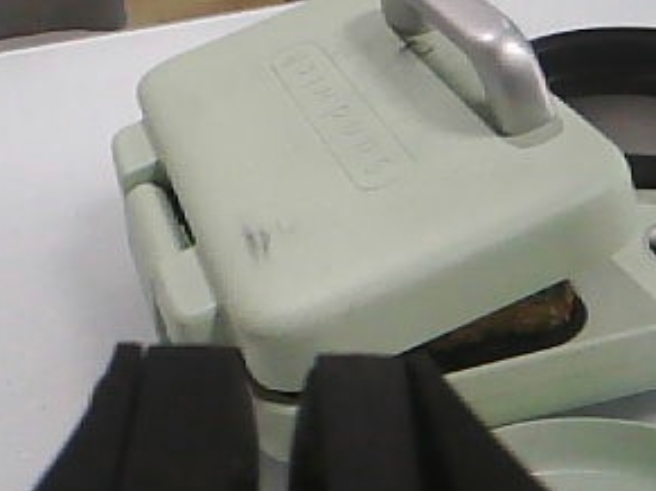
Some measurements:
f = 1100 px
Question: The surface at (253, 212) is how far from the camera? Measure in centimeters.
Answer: 45.7 centimetres.

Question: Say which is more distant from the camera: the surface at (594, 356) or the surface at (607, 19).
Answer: The surface at (607, 19).

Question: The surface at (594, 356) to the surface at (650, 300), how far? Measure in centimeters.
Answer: 3.8 centimetres.

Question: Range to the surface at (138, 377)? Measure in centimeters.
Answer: 10.8 centimetres.

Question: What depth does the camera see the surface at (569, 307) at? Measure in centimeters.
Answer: 45.6 centimetres.

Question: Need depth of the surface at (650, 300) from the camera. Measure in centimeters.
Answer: 46.6 centimetres.

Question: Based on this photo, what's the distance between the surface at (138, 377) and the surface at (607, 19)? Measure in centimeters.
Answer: 84.3 centimetres.

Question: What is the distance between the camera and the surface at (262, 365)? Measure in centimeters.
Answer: 41.1 centimetres.

